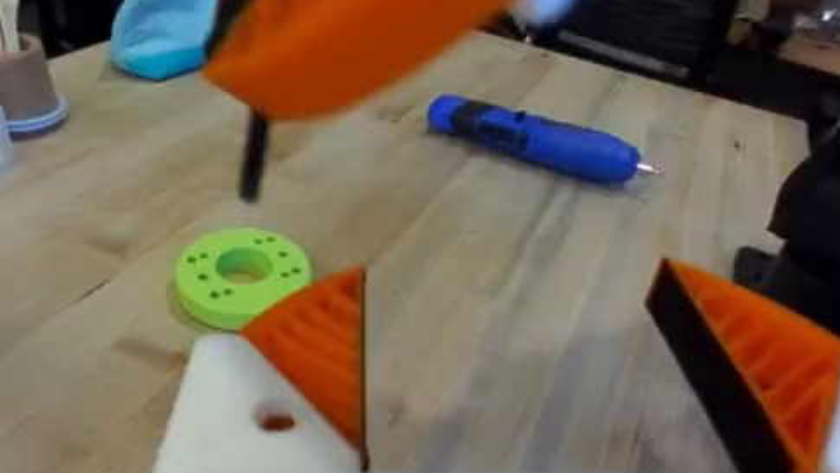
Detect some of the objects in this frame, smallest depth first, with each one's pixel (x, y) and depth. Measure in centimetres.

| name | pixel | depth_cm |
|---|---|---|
| green ring | [224, 279] | 40.0 |
| blue electric screwdriver | [588, 155] | 57.2 |

